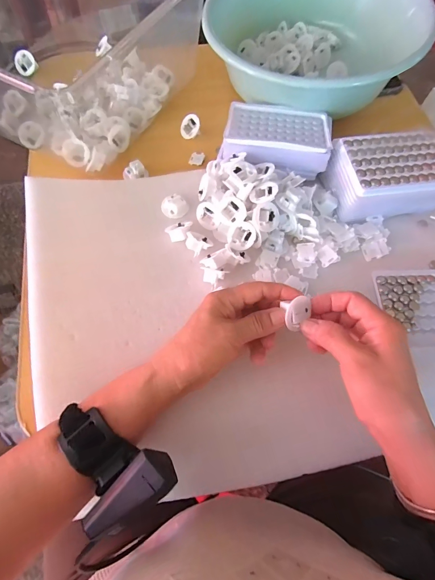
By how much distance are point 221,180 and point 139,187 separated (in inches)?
4.11

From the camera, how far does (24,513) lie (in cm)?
22.6

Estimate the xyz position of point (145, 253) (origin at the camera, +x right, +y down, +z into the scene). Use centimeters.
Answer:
(-8.5, -4.2, 37.4)

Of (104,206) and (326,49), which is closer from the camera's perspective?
(104,206)

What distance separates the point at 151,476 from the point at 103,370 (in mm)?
115

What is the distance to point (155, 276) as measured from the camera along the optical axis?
0.363m

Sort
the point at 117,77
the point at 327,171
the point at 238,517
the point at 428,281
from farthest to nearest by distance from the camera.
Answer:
the point at 117,77, the point at 327,171, the point at 428,281, the point at 238,517

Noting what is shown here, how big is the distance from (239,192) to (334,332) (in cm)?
20.1

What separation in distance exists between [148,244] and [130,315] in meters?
0.091

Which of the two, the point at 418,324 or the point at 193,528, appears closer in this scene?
the point at 193,528

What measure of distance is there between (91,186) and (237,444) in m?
0.337

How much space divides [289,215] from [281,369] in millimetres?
173

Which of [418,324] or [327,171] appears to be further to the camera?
[327,171]

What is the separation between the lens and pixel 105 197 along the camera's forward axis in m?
0.389

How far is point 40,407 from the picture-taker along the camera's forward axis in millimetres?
290

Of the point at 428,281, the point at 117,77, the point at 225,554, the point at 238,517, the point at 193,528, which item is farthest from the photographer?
the point at 117,77

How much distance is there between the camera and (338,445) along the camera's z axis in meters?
0.305

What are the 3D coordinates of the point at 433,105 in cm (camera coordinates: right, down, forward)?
(40.3, -34.3, 59.1)

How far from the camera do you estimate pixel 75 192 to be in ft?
1.244

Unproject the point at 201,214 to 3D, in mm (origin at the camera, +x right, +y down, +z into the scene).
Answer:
(-19, -91, 382)

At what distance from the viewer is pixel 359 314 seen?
0.273 metres

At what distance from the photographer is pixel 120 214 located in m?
0.387

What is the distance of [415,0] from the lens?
16.79 inches
